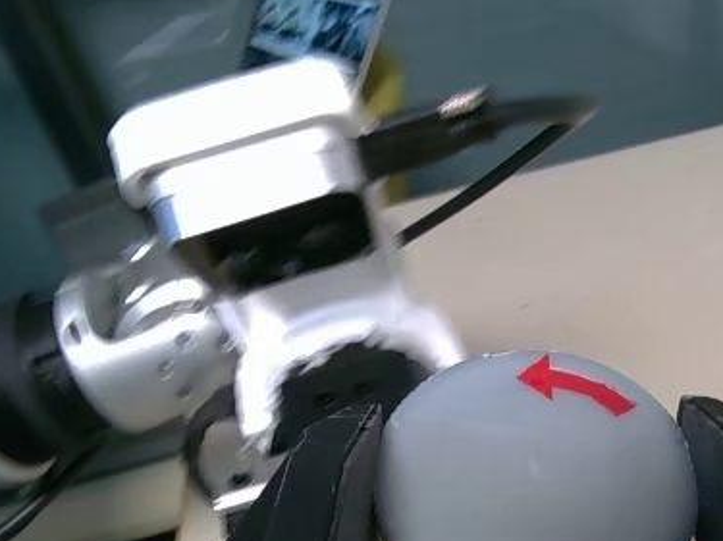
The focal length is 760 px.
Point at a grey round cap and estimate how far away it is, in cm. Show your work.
Pixel: (536, 495)
Endpoints: (378, 498), (695, 498)
Span in pixels = 695 - 378 = 317 px
Physical span ≈ 4.7 cm
Depth = focal length × physical span / span in pixels = 760 × 4.7 / 317 = 11.3 cm
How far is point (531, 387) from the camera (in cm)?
12.1
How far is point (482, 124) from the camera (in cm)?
18.5
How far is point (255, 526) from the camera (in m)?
0.091
